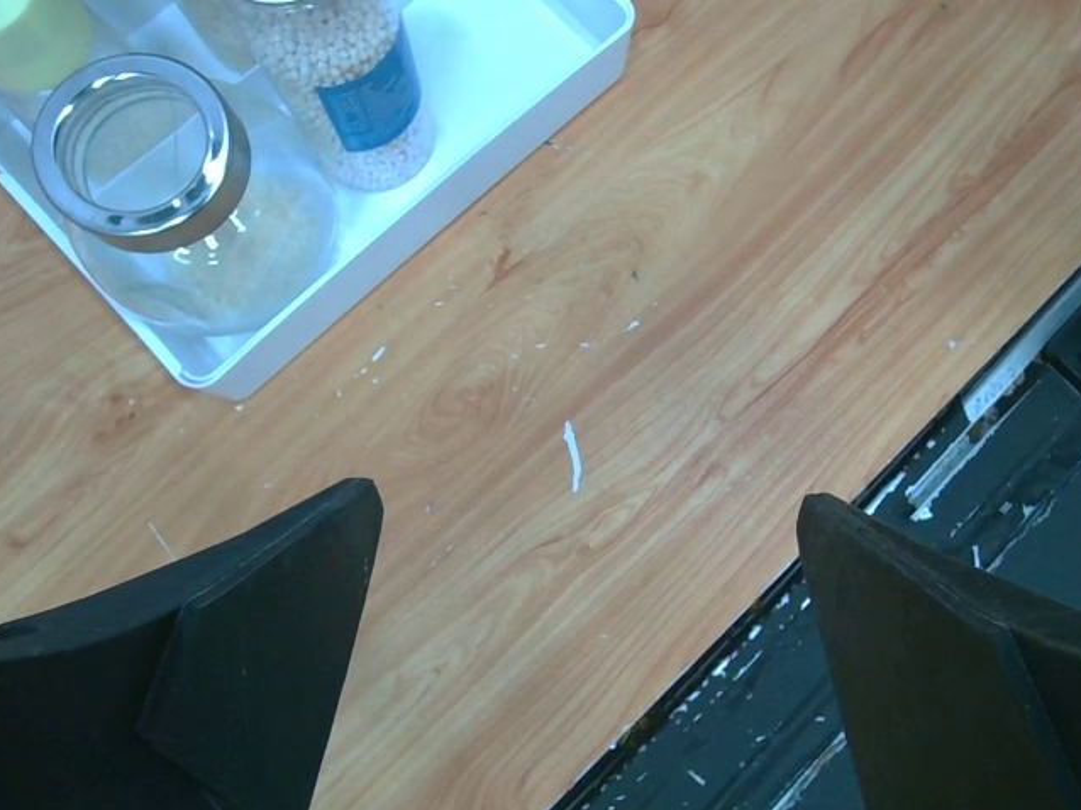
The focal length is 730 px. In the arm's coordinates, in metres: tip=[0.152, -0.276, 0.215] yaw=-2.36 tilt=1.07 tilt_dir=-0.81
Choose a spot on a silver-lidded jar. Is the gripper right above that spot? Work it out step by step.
Silver-lidded jar: at (178, 177)
Where the gripper would land: (566, 536)
Error right in the image ≈ -0.141 m
Error up in the image ≈ 0.116 m
Image right, in the arm's axes = (cos(yaw), sin(yaw)) = (cos(-2.36), sin(-2.36)) = (-0.710, -0.704)
Image up, in the arm's axes = (-sin(yaw), cos(yaw)) = (0.704, -0.710)
Move = error right × image right + error up × image up = -0.141 × (-0.710, -0.704) + 0.116 × (0.704, -0.710) = (0.182, 0.017) m
Goal = tip + move = (0.152, -0.276) + (0.182, 0.017) = (0.334, -0.259) m
Length of the move = √(0.182² + 0.017²) = 0.183 m
Lined up (within 0.02 m)? 0.183 ≥ 0.02, so no
